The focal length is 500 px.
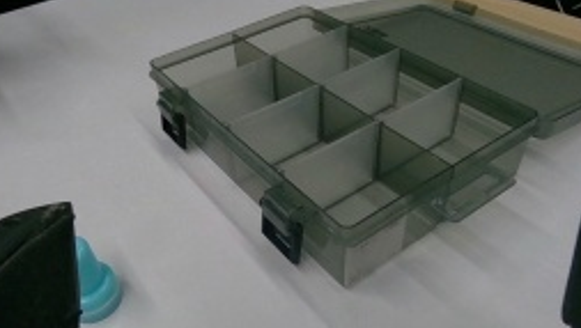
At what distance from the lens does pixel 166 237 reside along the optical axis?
10.34 inches

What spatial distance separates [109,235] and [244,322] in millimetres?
97

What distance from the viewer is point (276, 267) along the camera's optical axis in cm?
24.2

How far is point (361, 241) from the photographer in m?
0.208

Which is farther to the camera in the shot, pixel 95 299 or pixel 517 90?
pixel 517 90

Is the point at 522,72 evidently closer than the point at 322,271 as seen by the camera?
No

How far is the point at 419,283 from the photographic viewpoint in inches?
9.04

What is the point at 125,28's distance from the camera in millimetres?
476

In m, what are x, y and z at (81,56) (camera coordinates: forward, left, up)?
(0.437, 0.185, 0.095)

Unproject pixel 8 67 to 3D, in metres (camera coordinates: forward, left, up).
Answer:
(0.431, 0.249, 0.085)

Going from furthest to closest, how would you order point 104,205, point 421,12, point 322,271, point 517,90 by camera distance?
point 421,12
point 517,90
point 104,205
point 322,271

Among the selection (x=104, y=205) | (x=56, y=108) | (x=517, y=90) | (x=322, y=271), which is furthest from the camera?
(x=56, y=108)

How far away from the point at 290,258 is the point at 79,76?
10.67 inches

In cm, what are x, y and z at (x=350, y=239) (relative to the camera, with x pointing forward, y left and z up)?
(20.5, -2.4, -3.1)

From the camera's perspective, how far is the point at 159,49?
437 mm

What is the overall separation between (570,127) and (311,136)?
15.7 centimetres

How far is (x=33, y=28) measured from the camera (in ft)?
1.612

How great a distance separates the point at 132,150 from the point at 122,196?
0.146 feet

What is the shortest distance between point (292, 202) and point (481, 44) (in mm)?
243

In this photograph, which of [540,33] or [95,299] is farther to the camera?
[540,33]

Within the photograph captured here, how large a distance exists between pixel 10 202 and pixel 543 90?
0.345 m

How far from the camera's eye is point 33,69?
423 millimetres

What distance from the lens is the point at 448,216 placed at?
214 millimetres
